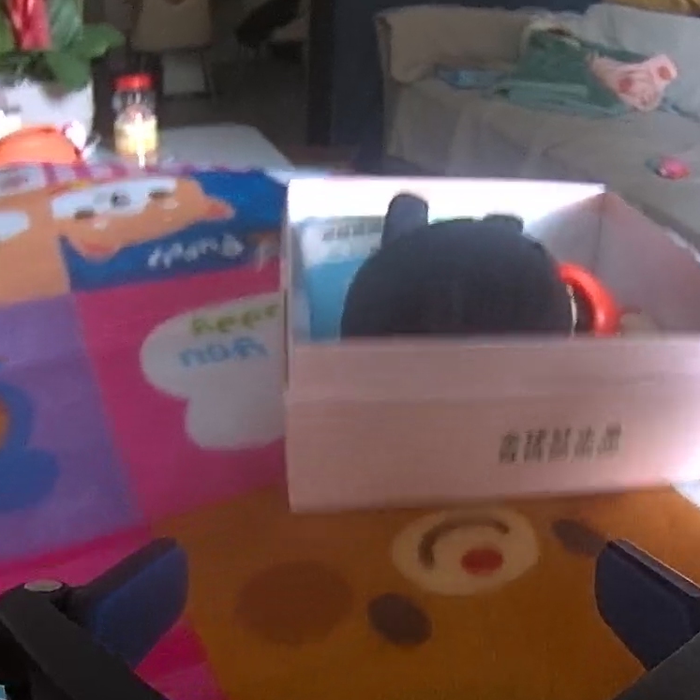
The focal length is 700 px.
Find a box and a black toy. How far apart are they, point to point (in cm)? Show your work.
Box: at (527, 434), depth ≈ 24.7 cm
Black toy: at (452, 293), depth ≈ 23.0 cm
Difference across the image ≈ 5.6 cm
Depth difference = 24.7 - 23.0 = 1.7 cm
Straight-line distance = √(difference across the image² + depth difference²) = √(5.6² + 1.7²) = 5.9 cm
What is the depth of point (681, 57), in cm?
162.8
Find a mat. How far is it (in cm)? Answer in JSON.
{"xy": [11, 415], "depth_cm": 29.1}
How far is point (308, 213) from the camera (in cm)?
37.1
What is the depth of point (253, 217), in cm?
49.3
